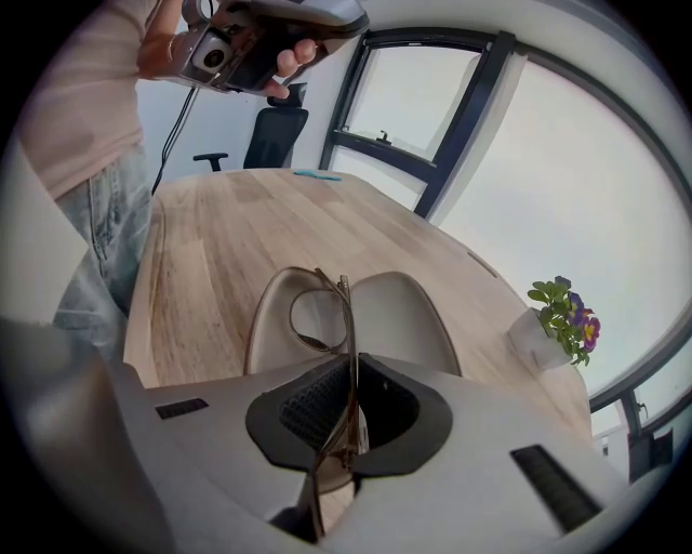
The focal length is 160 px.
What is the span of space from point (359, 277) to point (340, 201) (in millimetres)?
270

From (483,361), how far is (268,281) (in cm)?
30.5

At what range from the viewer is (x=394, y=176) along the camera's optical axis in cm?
87.3

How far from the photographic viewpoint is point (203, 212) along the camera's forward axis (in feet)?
0.730

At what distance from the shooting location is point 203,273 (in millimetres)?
151

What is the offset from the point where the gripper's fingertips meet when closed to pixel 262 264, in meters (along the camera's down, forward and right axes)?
(-0.066, 0.082, -0.104)

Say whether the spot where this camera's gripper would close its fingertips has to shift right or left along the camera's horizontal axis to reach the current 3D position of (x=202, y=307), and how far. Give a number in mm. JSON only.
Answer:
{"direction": "left", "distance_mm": 139}

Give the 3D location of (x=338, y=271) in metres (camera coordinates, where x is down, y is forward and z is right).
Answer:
(-0.006, 0.221, -0.017)

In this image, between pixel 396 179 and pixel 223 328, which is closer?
pixel 223 328

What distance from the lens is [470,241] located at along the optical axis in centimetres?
74.0

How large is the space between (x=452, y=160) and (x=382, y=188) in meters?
0.461

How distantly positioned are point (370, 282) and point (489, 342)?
0.222 m

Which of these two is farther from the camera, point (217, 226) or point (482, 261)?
point (482, 261)

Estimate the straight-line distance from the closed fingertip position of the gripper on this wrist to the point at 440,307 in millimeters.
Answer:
190

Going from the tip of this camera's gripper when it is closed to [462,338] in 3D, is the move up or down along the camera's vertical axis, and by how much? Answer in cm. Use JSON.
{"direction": "down", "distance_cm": 3.7}

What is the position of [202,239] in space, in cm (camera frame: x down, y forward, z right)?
(-5.0, 18.3, -21.1)

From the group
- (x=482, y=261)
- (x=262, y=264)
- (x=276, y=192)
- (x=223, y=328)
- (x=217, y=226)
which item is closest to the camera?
(x=223, y=328)

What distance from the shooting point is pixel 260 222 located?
0.247 m

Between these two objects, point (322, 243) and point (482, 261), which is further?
point (482, 261)

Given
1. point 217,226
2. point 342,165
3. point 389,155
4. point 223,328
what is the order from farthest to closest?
point 342,165
point 389,155
point 217,226
point 223,328

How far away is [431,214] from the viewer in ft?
2.609

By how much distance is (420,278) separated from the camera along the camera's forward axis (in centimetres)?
26.7

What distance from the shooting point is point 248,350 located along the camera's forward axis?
117 mm

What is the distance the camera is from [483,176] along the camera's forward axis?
58.7 centimetres

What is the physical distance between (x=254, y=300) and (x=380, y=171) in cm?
106.4

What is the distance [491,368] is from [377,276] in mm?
218

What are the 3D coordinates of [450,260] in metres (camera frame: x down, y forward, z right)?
(-0.037, 0.364, 0.243)
